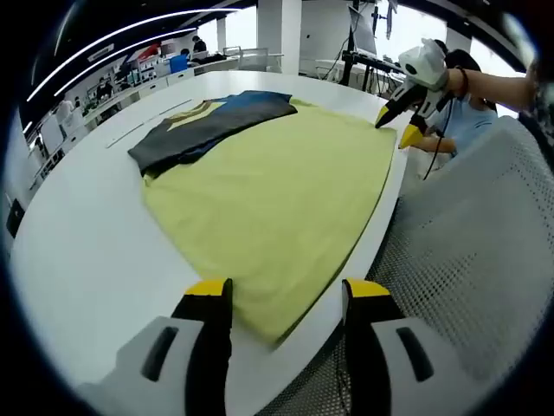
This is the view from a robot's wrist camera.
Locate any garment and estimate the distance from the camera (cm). (211, 126), 27.6 cm
